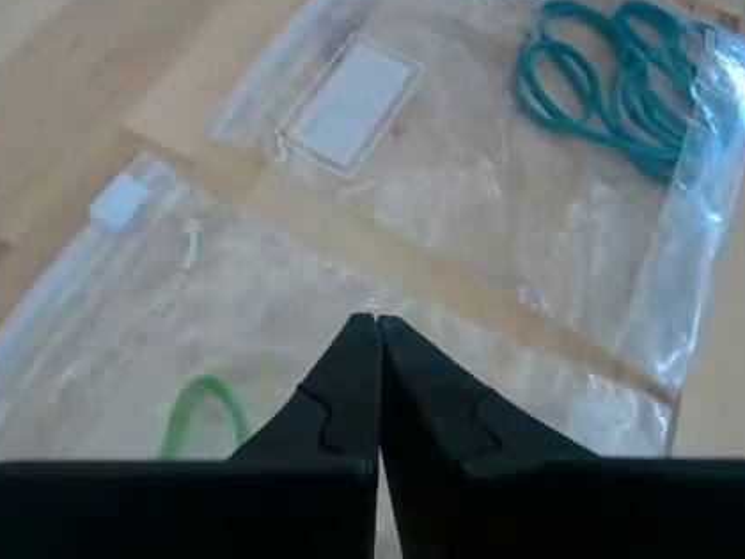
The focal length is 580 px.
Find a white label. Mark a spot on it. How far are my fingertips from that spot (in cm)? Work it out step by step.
Where the fingertips would meet: at (375, 345), depth: about 11.0 cm
White label: at (350, 109), depth: about 18.2 cm
Ahead = object depth - fingertip depth = 18.2 - 11.0 = 7.2 cm
Right of the fingertips: about -0.1 cm
Down from the fingertips: about -6.2 cm
Straight-line distance = sqrt(ahead^2 + right^2 + down^2) = sqrt(7.2^2 + (-0.1)^2 + (-6.2)^2) = 9.5 cm
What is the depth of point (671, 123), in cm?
20.3
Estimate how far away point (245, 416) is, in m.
0.135
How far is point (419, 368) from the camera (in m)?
0.080
